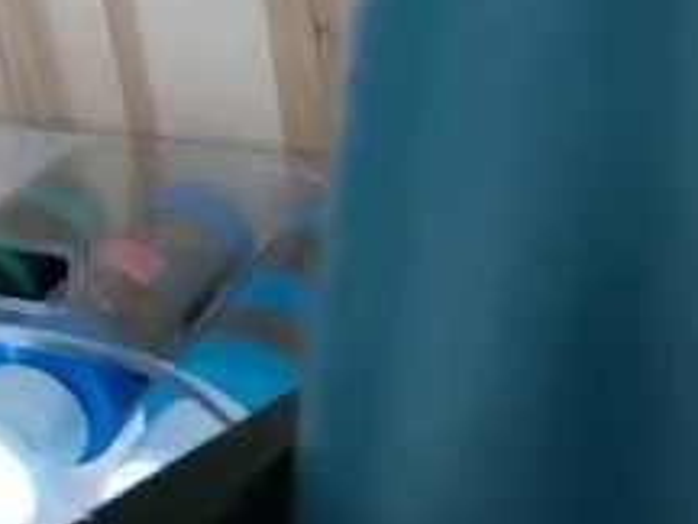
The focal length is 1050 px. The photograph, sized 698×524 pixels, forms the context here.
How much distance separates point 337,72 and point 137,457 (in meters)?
0.107

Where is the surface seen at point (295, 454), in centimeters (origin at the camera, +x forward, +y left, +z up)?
(9.0, 0.4, -1.6)

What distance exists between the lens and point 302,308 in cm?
23.6

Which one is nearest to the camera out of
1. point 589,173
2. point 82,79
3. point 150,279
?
point 589,173

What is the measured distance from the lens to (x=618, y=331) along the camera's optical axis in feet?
0.228

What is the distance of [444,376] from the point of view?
2.90 inches

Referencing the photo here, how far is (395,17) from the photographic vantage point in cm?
8.1

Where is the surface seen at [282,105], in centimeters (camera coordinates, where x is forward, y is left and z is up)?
(27.2, 1.6, 4.0)

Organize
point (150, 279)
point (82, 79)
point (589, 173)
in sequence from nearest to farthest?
point (589, 173), point (150, 279), point (82, 79)

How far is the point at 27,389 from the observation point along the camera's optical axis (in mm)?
221

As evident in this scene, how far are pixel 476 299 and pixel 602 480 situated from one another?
15 mm

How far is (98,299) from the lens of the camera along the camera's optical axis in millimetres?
240

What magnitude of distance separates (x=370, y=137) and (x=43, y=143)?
232 mm

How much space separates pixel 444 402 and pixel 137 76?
0.224 meters

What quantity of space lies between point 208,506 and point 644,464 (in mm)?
32

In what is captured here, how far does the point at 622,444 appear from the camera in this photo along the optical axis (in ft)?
0.226

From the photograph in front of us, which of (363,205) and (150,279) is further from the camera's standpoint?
(150,279)

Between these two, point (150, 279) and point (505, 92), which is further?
point (150, 279)

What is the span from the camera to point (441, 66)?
7.6 cm

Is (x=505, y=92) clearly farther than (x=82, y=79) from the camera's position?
No

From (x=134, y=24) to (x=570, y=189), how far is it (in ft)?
0.726

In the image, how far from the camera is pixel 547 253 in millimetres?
71

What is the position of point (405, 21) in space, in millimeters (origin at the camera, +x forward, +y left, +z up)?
(80, -5, 18)
